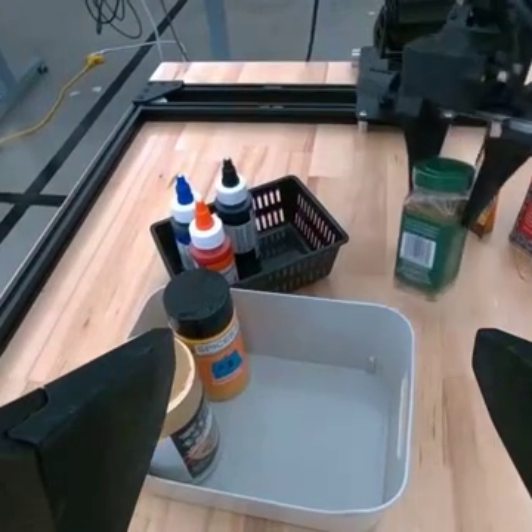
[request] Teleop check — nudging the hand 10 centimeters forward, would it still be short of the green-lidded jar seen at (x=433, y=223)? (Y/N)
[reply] Y
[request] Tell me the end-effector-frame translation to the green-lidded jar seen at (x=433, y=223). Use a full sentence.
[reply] Go 10.3 centimeters to the right, 3.6 centimeters down and 26.0 centimeters forward.
